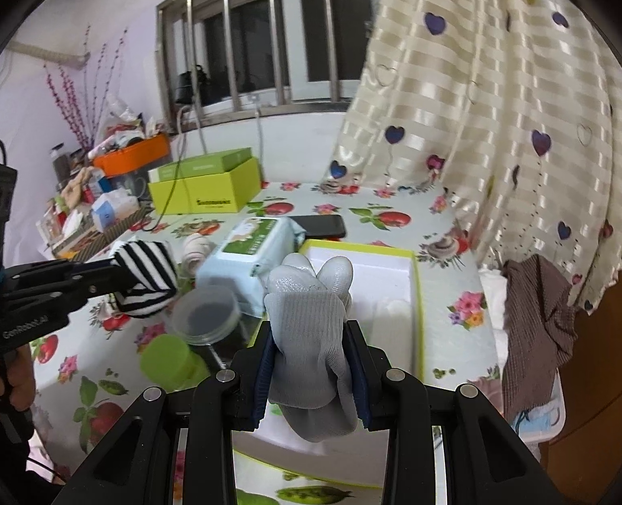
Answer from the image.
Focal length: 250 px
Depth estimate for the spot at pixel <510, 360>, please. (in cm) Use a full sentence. Measured from the camera, the spot at pixel <510, 360> is 33.3 cm away.
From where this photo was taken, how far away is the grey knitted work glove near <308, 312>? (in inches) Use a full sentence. The distance from the camera to the grey knitted work glove near <308, 312> is 4.0 in.
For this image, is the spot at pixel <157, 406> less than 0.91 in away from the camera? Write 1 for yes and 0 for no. 0
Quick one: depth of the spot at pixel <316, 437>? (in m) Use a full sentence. The spot at pixel <316, 437> lies at roughly 0.094 m from the camera.
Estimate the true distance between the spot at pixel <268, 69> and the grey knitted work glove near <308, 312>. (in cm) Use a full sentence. The straight-line distance between the spot at pixel <268, 69> and the grey knitted work glove near <308, 312> is 78.2 cm.
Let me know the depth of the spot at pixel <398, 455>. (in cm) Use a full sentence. Looking through the camera, the spot at pixel <398, 455> is about 4.3 cm away.
